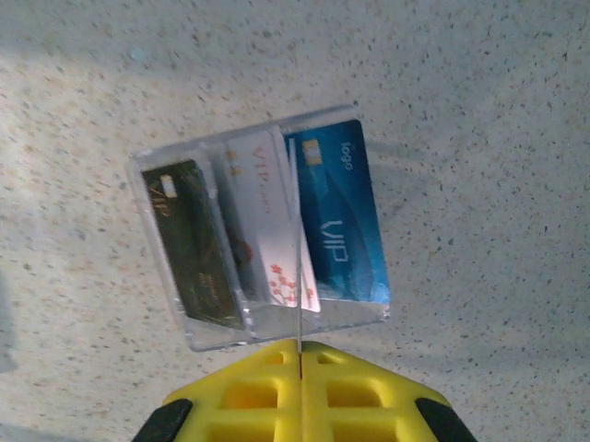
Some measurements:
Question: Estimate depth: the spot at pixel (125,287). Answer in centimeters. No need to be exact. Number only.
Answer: 22

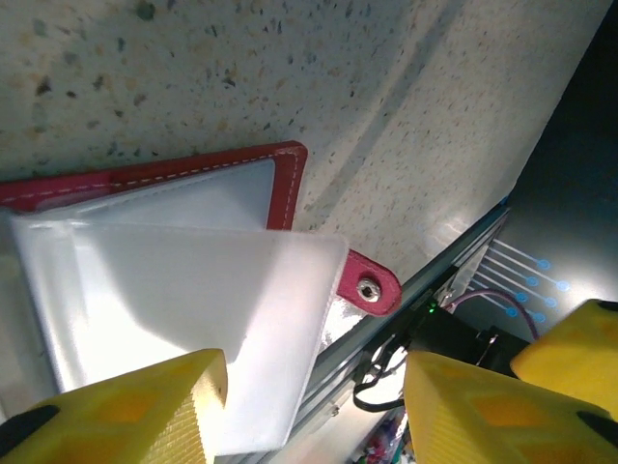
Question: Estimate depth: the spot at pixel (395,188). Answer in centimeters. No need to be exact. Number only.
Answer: 20

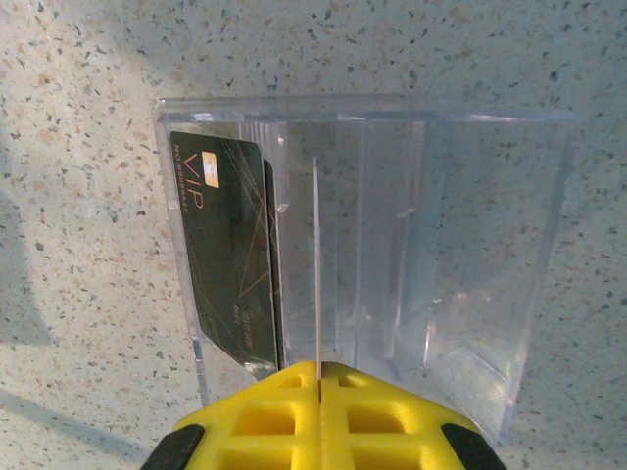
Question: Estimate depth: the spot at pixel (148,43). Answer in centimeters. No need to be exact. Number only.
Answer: 13

